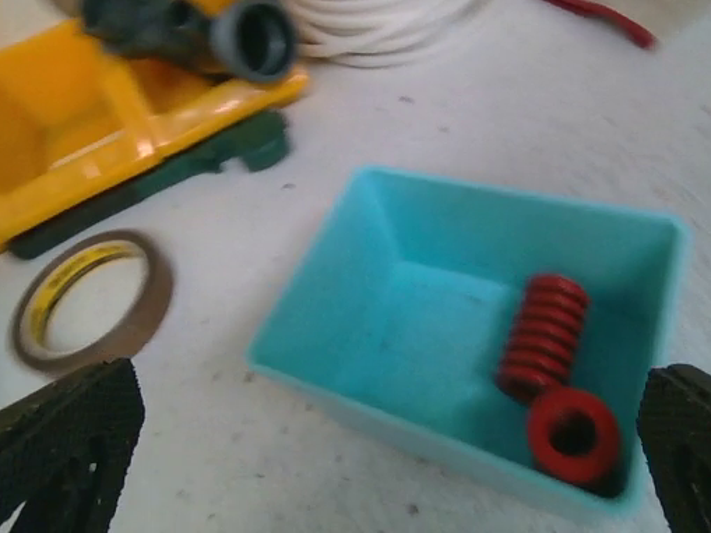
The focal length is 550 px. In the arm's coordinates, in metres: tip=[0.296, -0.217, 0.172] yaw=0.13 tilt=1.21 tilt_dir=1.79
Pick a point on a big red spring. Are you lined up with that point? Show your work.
Big red spring: at (544, 331)
Going straight down, the gripper lands: below the picture
Offset right in the picture: about 0.032 m
Offset up in the picture: about 0.076 m
Picture right, in the arm's axes = (cos(yaw), sin(yaw)) = (cos(0.13), sin(0.13)) = (0.992, 0.130)
Picture up, in the arm's axes = (-sin(yaw), cos(yaw)) = (-0.130, 0.992)
Move = offset right * picture right + offset up * picture up = 0.032 * (0.992, 0.130) + 0.076 * (-0.130, 0.992) = (0.022, 0.080) m
Target = tip + move = (0.296, -0.217) + (0.022, 0.080) = (0.318, -0.137) m
Distance to move = sqrt(0.022^2 + 0.080^2) = 0.083 m
Lined up (within 0.02 m)? 0.083 >= 0.02, so no
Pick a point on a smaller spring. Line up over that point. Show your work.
Smaller spring: at (574, 436)
Going straight down, the gripper lands: below the picture
Offset right in the picture: about 0.035 m
Offset up in the picture: about 0.030 m
Picture right, in the arm's axes = (cos(yaw), sin(yaw)) = (cos(0.13), sin(0.13)) = (0.992, 0.130)
Picture up, in the arm's axes = (-sin(yaw), cos(yaw)) = (-0.130, 0.992)
Move = offset right * picture right + offset up * picture up = 0.035 * (0.992, 0.130) + 0.030 * (-0.130, 0.992) = (0.031, 0.034) m
Target = tip + move = (0.296, -0.217) + (0.031, 0.034) = (0.327, -0.183) m
Distance to move = sqrt(0.031^2 + 0.034^2) = 0.046 m
Lined up before moving (within 0.02 m)? 0.046 >= 0.02, so no
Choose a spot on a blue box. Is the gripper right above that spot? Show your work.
Blue box: at (356, 268)
Going straight down, the gripper lands: below the picture
Offset right in the picture: about -0.049 m
Offset up in the picture: about 0.119 m
Picture right, in the arm's axes = (cos(yaw), sin(yaw)) = (cos(0.13), sin(0.13)) = (0.992, 0.130)
Picture up, in the arm's axes = (-sin(yaw), cos(yaw)) = (-0.130, 0.992)
Move = offset right * picture right + offset up * picture up = -0.049 * (0.992, 0.130) + 0.119 * (-0.130, 0.992) = (-0.064, 0.112) m
Target = tip + move = (0.296, -0.217) + (-0.064, 0.112) = (0.232, -0.105) m
Distance to move = sqrt((-0.064)^2 + 0.112^2) = 0.129 m
Lined up (within 0.02 m)? 0.129 >= 0.02, so no
